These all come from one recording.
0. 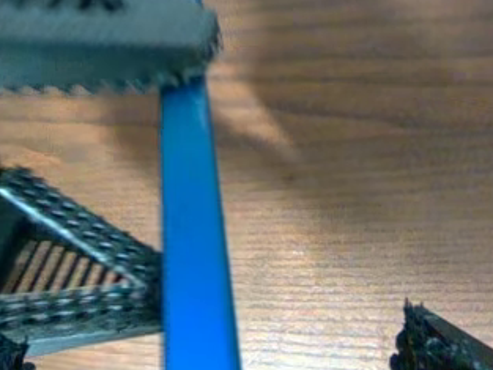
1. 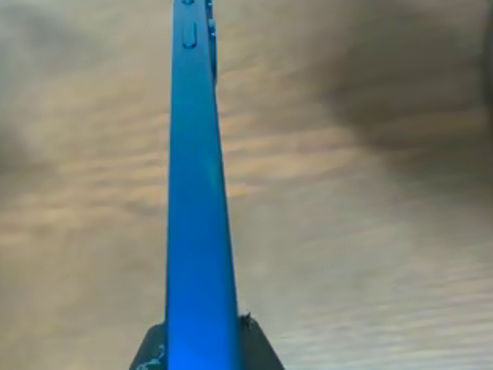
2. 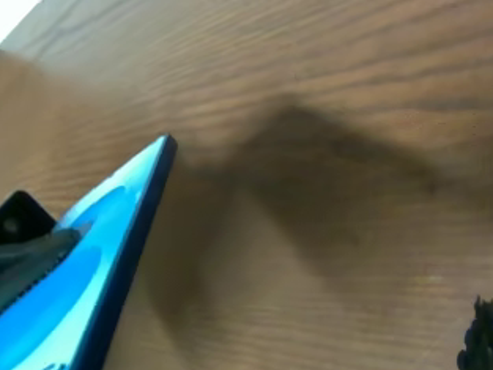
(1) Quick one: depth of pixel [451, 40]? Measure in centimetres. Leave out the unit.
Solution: 22.1
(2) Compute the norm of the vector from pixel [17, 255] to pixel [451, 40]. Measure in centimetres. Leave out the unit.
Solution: 19.7
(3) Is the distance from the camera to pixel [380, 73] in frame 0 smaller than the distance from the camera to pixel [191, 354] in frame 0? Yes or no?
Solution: no
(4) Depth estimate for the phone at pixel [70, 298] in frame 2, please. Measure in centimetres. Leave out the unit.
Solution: 13.9
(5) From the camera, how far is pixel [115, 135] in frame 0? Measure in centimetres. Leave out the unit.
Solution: 27.6
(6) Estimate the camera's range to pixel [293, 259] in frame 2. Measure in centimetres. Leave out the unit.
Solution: 24.7
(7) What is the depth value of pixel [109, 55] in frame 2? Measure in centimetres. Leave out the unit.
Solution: 47.2
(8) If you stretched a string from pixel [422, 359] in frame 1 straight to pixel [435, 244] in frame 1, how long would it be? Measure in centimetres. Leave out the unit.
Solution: 6.4
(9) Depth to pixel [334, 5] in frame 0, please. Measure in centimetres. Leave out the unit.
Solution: 26.3
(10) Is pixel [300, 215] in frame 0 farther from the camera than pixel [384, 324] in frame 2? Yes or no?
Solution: yes
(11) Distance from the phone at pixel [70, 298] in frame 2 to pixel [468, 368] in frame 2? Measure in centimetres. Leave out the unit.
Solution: 9.9
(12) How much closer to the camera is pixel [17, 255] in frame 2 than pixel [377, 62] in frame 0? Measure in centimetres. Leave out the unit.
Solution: 6.0
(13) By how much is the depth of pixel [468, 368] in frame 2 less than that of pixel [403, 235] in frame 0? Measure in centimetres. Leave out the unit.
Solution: 13.5
